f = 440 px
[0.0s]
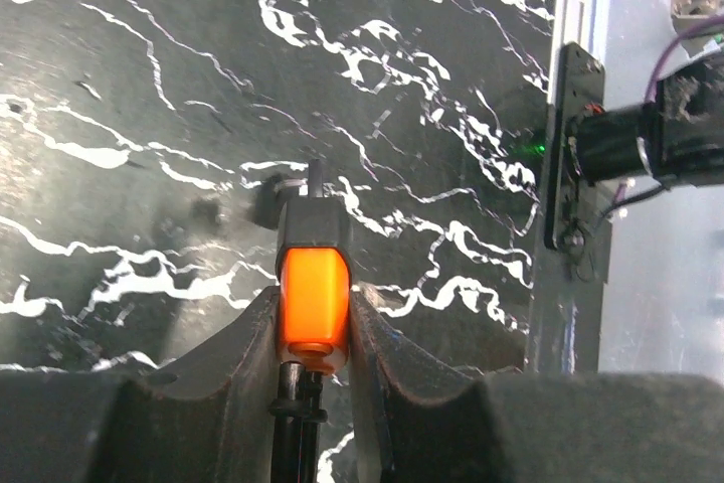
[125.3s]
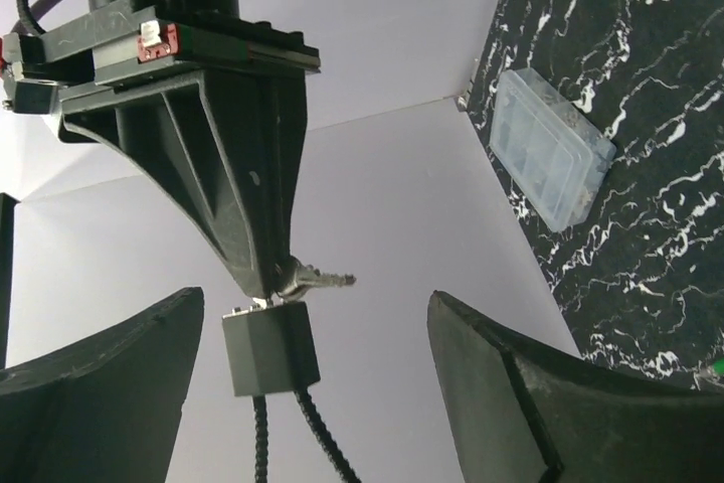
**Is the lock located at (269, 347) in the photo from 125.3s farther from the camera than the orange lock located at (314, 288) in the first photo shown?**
yes

